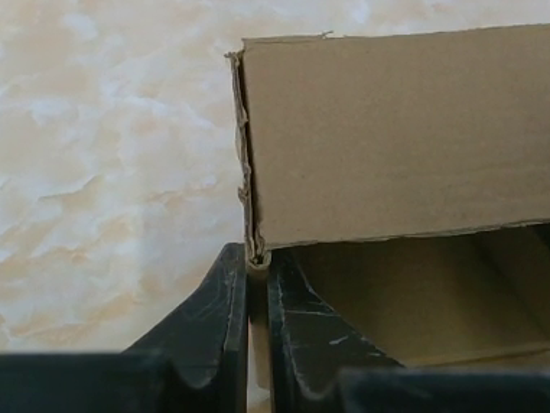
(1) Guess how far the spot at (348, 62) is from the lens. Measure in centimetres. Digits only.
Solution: 14
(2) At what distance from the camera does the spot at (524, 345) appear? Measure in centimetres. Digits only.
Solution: 20
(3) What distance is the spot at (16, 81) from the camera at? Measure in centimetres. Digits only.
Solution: 28
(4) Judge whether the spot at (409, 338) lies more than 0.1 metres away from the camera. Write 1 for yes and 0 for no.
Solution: 1
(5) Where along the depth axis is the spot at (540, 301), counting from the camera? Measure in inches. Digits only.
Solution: 8
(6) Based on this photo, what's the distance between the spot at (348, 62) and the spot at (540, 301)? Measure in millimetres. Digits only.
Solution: 121
